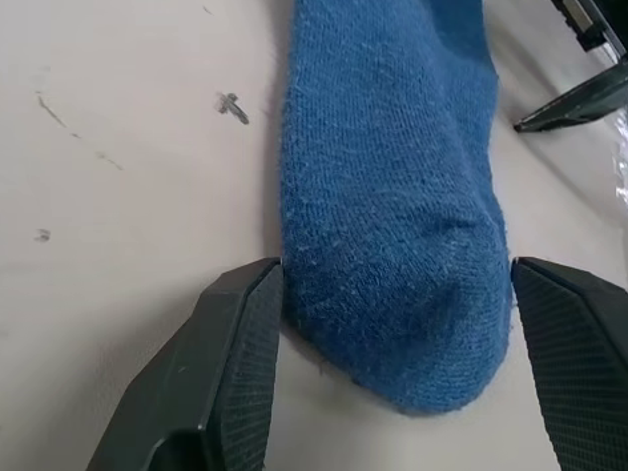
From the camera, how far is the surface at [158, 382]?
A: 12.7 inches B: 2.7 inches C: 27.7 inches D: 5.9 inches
B: 2.7 inches

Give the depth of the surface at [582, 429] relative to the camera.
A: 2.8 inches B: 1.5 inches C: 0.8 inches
A: 2.8 inches

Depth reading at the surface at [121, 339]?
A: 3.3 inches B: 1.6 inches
A: 3.3 inches

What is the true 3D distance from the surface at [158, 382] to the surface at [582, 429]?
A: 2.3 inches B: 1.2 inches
A: 2.3 inches

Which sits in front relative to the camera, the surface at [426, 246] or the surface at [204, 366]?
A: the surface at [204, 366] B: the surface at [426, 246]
A: the surface at [204, 366]

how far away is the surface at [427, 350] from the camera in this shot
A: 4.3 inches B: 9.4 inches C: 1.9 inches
A: 4.3 inches

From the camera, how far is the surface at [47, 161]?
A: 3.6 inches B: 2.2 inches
A: 3.6 inches

